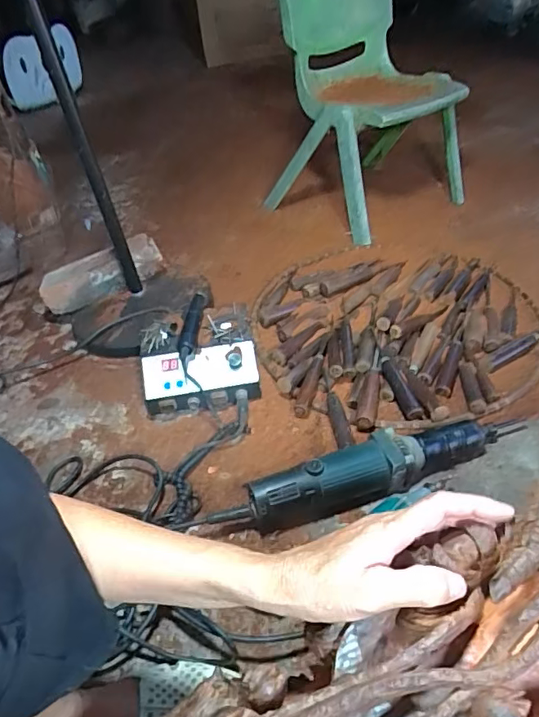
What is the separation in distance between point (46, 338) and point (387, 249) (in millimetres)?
723

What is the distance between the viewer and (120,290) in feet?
3.39

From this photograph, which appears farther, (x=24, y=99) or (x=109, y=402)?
(x=24, y=99)

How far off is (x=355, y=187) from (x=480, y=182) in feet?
1.84

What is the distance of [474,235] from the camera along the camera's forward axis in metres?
1.20

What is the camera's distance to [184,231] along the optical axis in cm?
135.7

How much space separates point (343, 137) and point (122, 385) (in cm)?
66.2

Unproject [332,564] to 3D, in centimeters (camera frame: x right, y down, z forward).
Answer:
(3.9, 12.9, 31.6)

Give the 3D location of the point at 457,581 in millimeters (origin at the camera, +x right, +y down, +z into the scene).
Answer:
(114, 135, 305)

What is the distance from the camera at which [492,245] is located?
1144 mm

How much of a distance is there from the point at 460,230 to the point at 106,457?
0.92m

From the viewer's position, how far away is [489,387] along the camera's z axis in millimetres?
785

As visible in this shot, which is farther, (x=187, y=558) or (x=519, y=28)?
(x=519, y=28)

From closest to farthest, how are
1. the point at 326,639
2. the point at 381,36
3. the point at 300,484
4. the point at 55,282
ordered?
the point at 326,639 → the point at 300,484 → the point at 55,282 → the point at 381,36

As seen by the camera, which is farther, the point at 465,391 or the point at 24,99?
the point at 24,99

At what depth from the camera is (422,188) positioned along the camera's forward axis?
54.17 inches

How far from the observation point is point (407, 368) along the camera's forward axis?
0.83 m

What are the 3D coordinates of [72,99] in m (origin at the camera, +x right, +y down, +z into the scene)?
(-0.302, -0.394, 0.827)

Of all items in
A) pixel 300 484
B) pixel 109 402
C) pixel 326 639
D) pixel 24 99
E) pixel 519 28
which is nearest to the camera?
pixel 326 639

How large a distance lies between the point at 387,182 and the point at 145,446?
3.303 ft

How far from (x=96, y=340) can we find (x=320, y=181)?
0.81 m

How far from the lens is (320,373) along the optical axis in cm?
83.6

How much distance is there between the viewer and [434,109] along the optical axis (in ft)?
3.54
